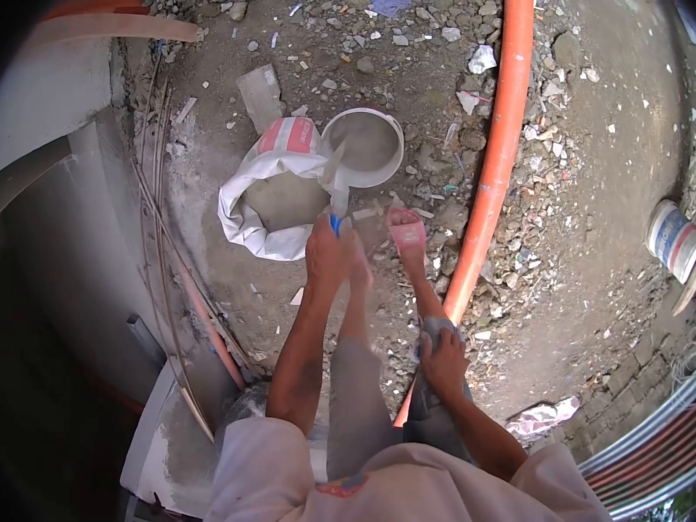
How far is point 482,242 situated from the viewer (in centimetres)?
72.4

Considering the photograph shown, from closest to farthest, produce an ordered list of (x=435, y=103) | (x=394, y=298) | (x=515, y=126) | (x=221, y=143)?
(x=515, y=126) < (x=435, y=103) < (x=221, y=143) < (x=394, y=298)

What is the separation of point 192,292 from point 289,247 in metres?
0.65

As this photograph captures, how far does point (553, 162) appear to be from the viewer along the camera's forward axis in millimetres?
650

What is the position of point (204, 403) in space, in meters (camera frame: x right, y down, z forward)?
(-0.683, 0.656, 0.995)

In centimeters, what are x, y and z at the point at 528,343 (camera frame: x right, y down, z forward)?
(98.4, 45.5, 117.3)

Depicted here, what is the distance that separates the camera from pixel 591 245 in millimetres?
775

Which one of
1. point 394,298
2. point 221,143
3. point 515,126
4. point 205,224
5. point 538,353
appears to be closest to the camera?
point 515,126

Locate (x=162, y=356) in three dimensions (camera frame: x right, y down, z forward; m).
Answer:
(-0.861, 0.427, 0.955)

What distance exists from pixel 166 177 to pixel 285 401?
828 millimetres

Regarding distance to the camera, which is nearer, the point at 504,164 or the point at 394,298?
the point at 504,164

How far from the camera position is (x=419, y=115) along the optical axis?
2.051 ft

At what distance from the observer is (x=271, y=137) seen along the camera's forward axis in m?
0.57

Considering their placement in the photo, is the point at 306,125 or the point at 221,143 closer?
the point at 306,125

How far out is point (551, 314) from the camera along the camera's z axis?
3.382 feet

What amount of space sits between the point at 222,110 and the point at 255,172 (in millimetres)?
353

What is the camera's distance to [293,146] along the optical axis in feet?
1.81

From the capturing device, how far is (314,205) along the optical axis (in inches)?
30.11

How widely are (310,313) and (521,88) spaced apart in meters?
0.70

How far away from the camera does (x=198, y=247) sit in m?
0.88

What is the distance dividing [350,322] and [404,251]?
263 mm

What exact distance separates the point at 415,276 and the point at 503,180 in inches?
14.86

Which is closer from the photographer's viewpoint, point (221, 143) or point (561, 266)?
point (221, 143)
